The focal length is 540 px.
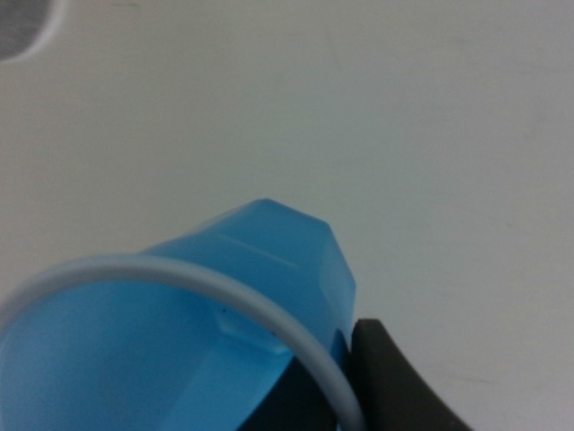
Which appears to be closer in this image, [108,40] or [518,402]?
[518,402]

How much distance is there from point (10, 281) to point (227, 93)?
0.166m

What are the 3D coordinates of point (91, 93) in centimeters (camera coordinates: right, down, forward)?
(-10.6, -6.6, 30.0)

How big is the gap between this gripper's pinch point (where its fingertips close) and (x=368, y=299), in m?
0.170

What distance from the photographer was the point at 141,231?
312mm

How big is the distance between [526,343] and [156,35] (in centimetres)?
25.2

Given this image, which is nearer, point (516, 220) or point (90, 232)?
point (516, 220)

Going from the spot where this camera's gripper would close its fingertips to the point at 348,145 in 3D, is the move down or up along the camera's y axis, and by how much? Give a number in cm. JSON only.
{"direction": "up", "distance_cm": 6.8}

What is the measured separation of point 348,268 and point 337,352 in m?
0.175

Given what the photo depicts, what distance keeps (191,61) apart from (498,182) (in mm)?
173

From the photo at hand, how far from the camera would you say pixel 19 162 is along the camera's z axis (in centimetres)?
31.0

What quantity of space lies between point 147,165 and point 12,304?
10.7 centimetres

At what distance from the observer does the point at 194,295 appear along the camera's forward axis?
6.53 inches

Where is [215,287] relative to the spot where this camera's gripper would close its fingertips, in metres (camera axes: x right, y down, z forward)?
(-0.033, -0.010, 0.040)

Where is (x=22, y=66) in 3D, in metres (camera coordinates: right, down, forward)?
(-0.143, -0.080, 0.302)

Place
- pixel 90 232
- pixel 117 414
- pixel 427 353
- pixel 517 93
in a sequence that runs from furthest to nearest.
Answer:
pixel 90 232 → pixel 427 353 → pixel 517 93 → pixel 117 414

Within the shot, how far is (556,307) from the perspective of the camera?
0.852 feet

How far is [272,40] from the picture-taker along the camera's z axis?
0.941 ft

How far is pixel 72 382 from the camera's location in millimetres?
158

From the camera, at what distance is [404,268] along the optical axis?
27.8 centimetres

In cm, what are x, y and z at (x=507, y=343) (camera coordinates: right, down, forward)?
(11.0, 6.4, 26.7)

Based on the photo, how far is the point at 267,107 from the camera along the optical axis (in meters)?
0.291

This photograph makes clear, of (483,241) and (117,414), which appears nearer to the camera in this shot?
(117,414)

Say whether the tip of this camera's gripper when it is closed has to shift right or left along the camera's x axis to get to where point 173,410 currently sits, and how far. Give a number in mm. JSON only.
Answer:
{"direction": "left", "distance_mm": 44}

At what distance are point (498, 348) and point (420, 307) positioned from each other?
0.043 metres

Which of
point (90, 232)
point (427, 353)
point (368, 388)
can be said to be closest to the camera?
point (368, 388)

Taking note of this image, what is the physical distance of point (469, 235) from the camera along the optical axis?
268 millimetres
